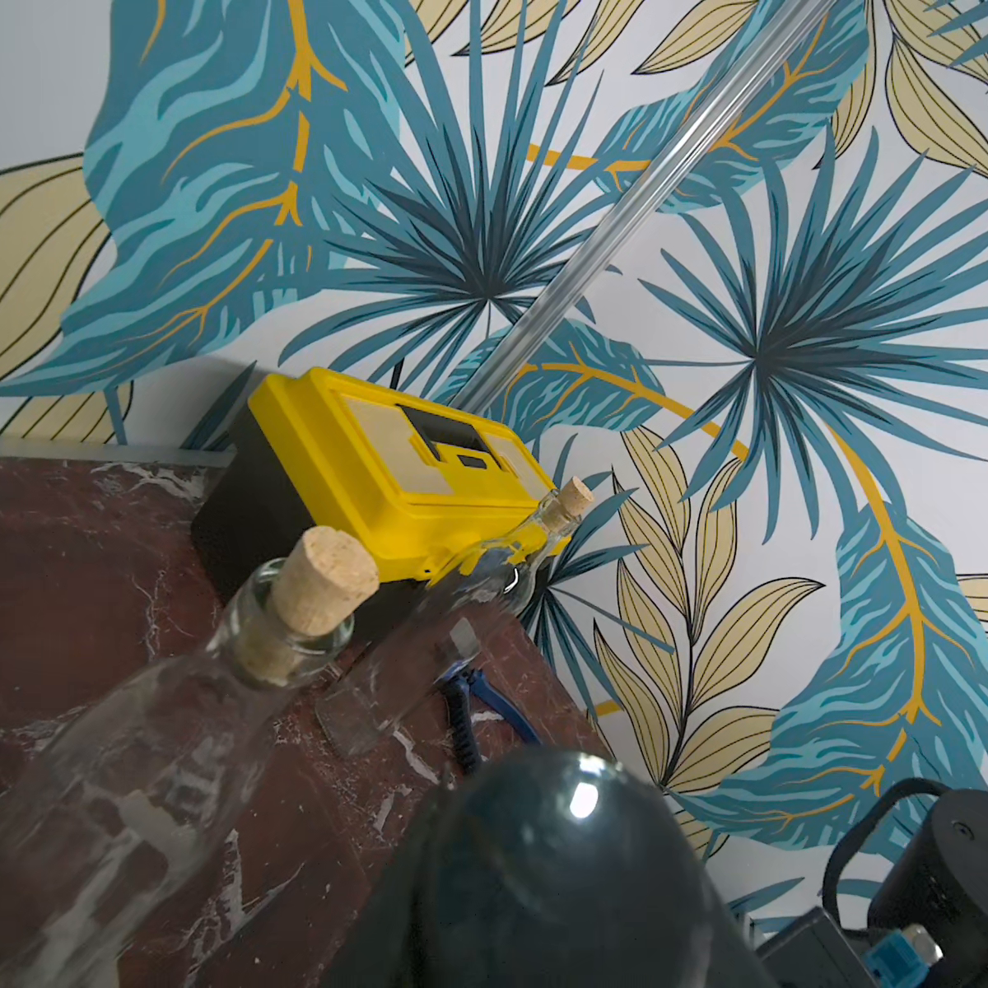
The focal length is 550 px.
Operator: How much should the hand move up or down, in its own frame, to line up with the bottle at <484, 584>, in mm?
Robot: down 140
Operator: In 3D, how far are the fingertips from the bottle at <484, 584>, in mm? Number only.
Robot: 292
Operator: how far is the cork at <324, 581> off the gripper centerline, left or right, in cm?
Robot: left 5.3
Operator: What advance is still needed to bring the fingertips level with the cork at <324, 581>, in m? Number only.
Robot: 0.050
